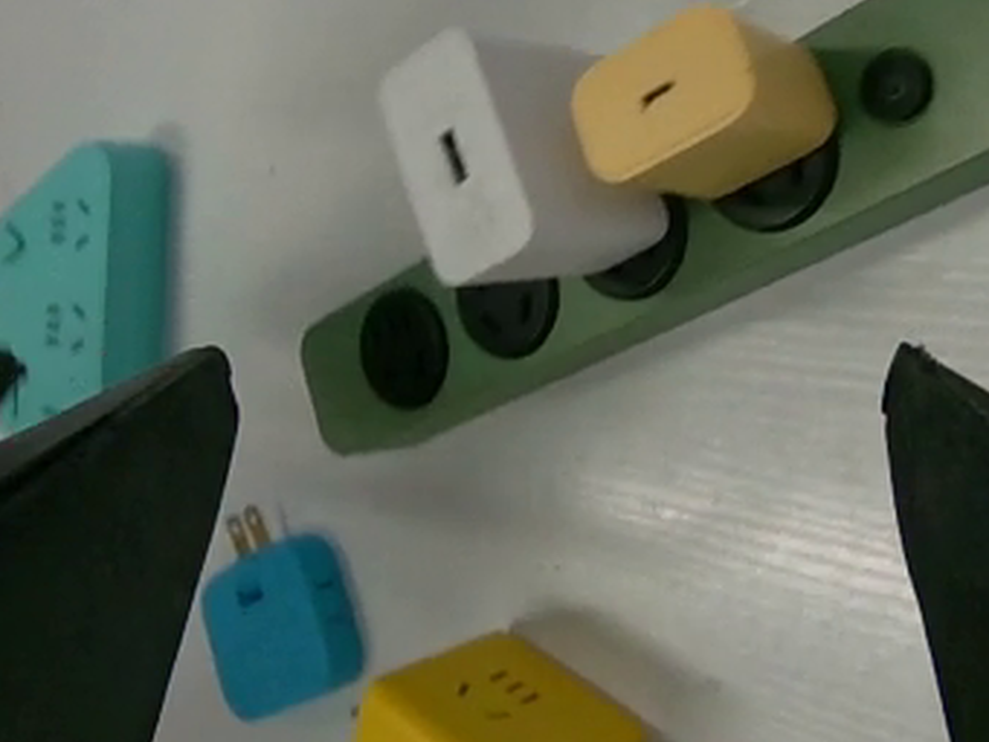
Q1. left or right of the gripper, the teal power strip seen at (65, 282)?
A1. left

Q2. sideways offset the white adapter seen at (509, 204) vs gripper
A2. 1.4 centimetres left

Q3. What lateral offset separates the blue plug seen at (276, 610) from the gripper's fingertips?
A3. 10.8 centimetres left

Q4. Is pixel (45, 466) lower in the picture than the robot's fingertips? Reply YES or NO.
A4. YES

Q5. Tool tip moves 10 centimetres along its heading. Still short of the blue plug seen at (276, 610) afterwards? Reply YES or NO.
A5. NO

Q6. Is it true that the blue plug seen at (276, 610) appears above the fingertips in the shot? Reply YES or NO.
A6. NO

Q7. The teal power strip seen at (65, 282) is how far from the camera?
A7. 45.8 centimetres

